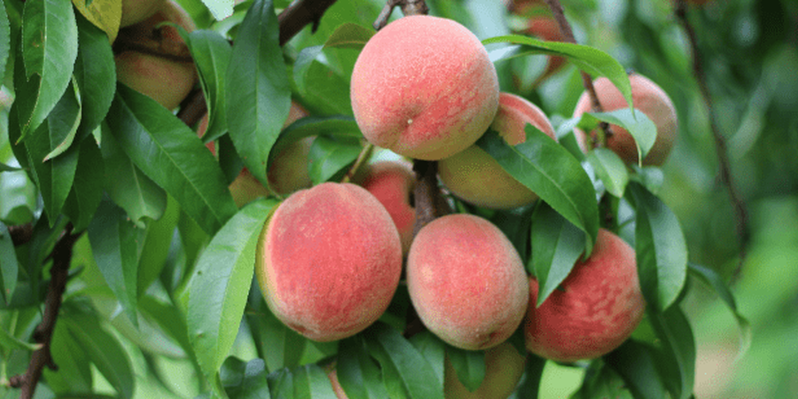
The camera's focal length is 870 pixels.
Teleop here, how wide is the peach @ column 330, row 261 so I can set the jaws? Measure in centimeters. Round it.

It's about 6 cm across.

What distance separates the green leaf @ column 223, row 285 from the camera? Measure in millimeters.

Around 382 mm.

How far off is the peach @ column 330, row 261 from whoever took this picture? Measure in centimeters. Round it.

Estimated at 39 cm.

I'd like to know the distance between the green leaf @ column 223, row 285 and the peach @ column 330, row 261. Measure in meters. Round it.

About 0.05 m.

